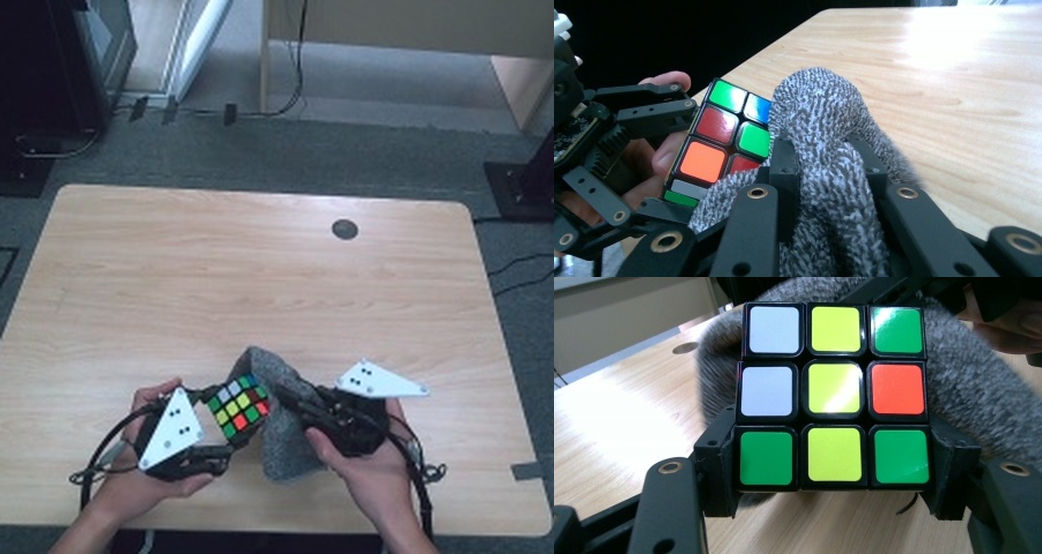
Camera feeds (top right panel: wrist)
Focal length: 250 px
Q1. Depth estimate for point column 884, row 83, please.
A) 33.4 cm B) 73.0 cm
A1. A

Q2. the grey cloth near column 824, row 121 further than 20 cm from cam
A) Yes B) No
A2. B

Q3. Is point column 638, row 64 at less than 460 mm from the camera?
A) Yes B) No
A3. B

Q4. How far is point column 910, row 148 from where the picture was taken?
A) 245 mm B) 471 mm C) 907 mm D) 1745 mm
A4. A

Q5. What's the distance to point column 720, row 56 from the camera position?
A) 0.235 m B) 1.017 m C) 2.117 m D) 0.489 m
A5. B

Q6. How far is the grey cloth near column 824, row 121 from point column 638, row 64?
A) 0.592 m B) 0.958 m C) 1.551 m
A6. B

